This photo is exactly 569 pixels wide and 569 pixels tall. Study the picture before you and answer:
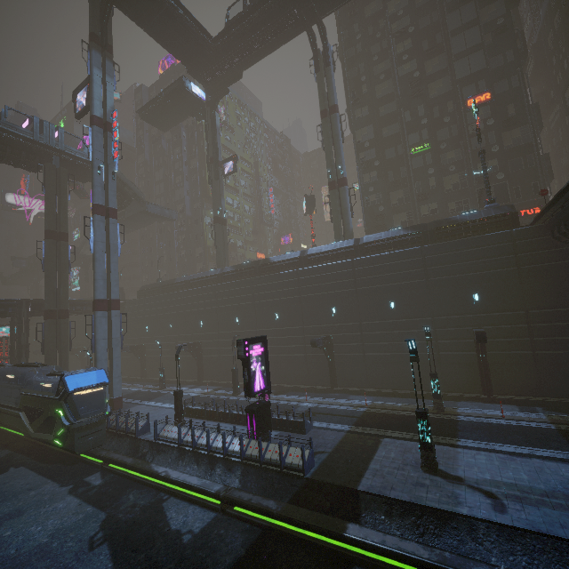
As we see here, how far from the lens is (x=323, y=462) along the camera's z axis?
13680 mm

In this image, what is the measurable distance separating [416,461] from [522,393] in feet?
43.0

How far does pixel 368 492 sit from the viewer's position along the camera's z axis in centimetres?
1118

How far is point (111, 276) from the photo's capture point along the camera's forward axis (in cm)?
2698

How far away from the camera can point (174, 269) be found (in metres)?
57.6

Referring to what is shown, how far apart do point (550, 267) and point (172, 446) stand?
90.5ft

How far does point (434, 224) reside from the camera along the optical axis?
24.2 m

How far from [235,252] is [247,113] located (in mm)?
37604

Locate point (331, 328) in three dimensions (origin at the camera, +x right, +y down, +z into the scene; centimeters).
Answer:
(455, 429, 2770)

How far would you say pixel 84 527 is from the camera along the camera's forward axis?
12258mm

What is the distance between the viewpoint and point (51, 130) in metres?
34.9

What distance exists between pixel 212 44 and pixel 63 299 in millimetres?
35904

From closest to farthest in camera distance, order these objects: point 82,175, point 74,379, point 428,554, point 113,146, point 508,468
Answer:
point 428,554
point 508,468
point 74,379
point 113,146
point 82,175

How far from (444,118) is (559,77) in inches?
822

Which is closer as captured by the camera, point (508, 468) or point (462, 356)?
point (508, 468)

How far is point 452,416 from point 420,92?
3500cm

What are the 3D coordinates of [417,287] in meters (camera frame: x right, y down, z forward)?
(11.18, 0.26, 23.92)

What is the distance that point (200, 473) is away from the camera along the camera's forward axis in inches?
596

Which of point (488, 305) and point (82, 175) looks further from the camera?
point (82, 175)

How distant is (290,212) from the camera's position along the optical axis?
261 ft

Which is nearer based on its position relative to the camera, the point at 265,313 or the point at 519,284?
the point at 519,284

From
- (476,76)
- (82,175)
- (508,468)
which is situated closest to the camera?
(508,468)

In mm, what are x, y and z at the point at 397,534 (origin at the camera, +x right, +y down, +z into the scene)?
(3972, 8769, 9969)
